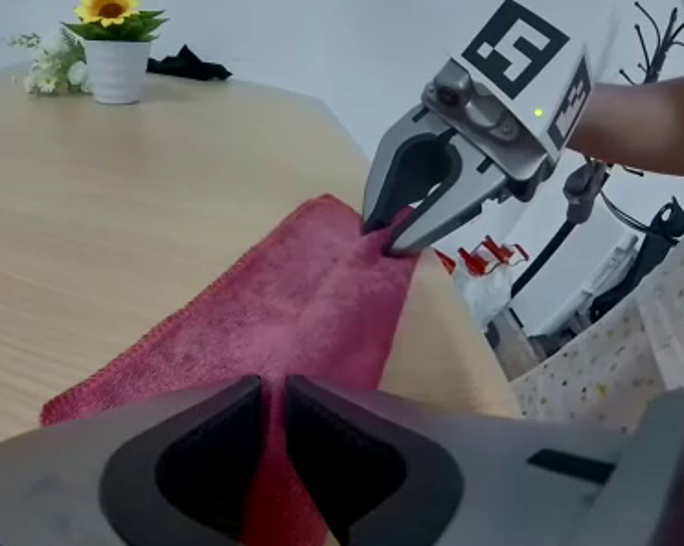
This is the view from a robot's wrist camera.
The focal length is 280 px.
Question: Measure the point at 438,385 to the sunflower pot at 113,48, straight line. Round it. (Use 'N/A' if it's out of view.)
Answer: roughly 51cm

Question: is the point at 320,289 more distant from the lens than the point at 109,107
Answer: nope

